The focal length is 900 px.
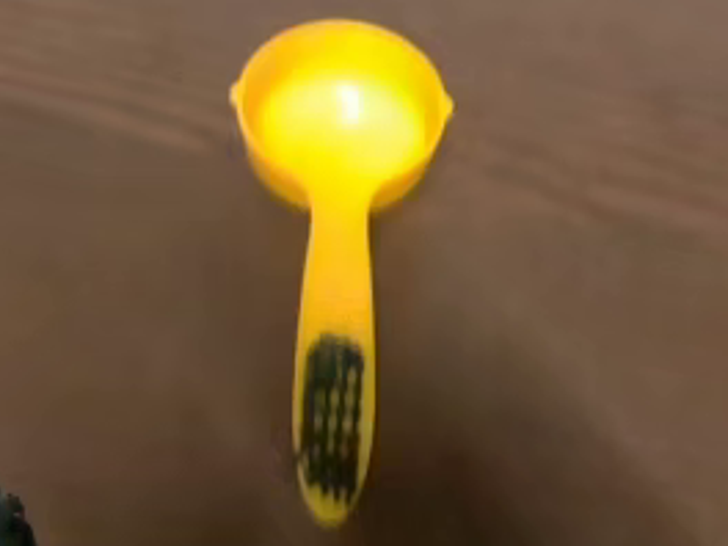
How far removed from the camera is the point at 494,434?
0.244m

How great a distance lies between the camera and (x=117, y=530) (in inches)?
8.81

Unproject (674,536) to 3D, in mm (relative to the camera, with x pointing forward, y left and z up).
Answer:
(229, -81, -68)

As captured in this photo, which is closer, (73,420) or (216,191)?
(73,420)

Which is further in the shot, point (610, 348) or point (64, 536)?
point (610, 348)

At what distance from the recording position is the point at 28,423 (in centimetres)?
23.8

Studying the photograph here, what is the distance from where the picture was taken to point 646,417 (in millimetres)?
250

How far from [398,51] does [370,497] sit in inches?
5.65

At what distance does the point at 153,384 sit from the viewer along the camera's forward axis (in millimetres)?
247

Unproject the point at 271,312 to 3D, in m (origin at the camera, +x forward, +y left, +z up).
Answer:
(0.263, 0.026, -0.011)

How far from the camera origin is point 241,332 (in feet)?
0.847

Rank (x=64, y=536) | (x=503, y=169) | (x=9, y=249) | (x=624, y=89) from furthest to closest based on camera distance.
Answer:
(x=624, y=89)
(x=503, y=169)
(x=9, y=249)
(x=64, y=536)

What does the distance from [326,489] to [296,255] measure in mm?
78

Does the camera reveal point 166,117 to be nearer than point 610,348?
No

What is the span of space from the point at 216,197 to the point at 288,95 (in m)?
0.041

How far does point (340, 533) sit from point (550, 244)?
11.5cm

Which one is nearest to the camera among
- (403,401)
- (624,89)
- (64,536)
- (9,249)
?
(64,536)

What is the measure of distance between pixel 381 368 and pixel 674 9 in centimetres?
22.1

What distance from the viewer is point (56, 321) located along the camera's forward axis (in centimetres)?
25.7

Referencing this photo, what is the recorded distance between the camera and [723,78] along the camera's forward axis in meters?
0.343

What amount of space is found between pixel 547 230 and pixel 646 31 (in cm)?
12.4

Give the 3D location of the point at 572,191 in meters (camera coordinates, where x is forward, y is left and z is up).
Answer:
(0.299, -0.071, 0.028)

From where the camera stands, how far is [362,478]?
22.9 centimetres
